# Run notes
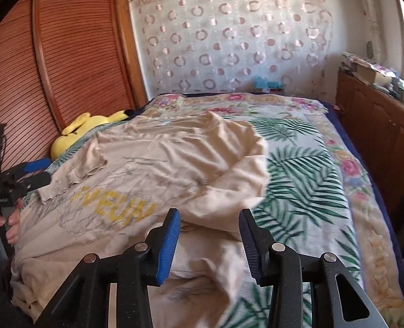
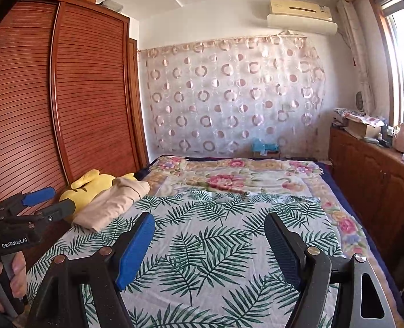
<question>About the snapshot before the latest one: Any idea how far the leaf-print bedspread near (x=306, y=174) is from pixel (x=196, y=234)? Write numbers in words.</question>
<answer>twenty centimetres</answer>
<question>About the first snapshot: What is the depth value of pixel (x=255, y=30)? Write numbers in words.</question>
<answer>one hundred forty-six centimetres</answer>
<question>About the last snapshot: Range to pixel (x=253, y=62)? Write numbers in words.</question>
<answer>one hundred sixty-four centimetres</answer>
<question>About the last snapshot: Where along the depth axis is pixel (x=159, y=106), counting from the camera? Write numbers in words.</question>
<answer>two hundred four centimetres</answer>
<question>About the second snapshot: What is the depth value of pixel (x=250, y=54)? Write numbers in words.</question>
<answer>one hundred sixty-one centimetres</answer>
